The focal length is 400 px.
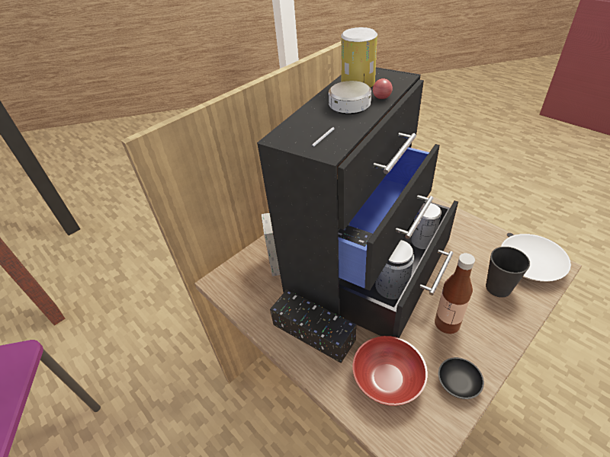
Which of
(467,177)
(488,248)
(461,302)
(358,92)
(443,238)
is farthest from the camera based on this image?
(467,177)

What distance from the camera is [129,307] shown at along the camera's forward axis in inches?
74.57

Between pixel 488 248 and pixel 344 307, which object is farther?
pixel 488 248

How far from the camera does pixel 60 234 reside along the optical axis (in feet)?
7.58

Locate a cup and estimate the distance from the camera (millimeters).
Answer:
(508, 262), 1014 millimeters

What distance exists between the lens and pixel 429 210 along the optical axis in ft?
3.53

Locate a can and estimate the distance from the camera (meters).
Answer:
[426,227], 1.078 meters

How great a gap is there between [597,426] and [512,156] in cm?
165.3

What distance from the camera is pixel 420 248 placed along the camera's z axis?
3.730 feet

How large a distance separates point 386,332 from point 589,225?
5.656 ft

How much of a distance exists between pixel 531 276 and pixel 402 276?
0.37m

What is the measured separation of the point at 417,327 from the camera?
0.97 m

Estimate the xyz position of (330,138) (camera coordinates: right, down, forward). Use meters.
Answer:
(0.047, -0.167, 0.746)

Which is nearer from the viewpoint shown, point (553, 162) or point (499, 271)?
point (499, 271)

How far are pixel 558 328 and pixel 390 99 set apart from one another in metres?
1.37

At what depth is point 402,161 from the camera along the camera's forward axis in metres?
1.07

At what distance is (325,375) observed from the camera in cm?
90.0

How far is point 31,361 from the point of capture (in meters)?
1.20

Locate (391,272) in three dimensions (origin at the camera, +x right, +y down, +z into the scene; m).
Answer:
(0.204, 0.103, 0.950)

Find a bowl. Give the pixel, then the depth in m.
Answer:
[541,257], 1.096 m
